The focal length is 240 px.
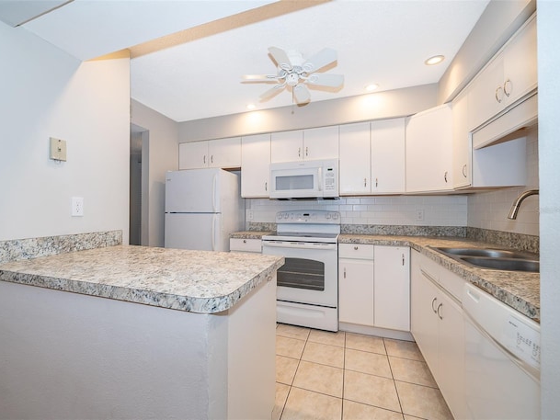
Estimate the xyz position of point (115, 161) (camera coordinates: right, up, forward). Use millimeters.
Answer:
(-1129, 333, 1586)

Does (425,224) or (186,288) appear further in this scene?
(425,224)

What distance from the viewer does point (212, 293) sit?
659mm

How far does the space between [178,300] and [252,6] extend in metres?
1.24

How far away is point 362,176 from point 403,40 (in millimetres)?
1185

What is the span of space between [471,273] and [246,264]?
3.24 ft

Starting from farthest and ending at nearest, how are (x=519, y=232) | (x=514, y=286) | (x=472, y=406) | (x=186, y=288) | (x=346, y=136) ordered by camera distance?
(x=346, y=136) > (x=519, y=232) > (x=472, y=406) > (x=514, y=286) > (x=186, y=288)

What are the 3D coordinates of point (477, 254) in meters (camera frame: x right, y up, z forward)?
(1.43, -0.32, 1.74)

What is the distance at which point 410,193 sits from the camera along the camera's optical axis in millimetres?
2409

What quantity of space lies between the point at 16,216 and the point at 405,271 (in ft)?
8.66

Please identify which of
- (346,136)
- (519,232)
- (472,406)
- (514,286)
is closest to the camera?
(514,286)

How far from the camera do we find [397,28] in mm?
1578

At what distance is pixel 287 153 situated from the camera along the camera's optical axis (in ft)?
9.10

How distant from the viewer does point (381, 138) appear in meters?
2.47

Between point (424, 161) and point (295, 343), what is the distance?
2.05 m

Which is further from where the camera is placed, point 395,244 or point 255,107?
point 255,107

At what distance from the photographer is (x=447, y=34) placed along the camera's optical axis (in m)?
1.64

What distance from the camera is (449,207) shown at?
251 cm

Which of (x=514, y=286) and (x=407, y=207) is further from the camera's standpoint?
(x=407, y=207)

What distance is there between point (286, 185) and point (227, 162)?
87 centimetres

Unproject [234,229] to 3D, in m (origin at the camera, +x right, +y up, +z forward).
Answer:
(-0.57, -0.25, 2.96)

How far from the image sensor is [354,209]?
2.81 m

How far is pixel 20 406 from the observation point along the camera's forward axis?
3.11ft
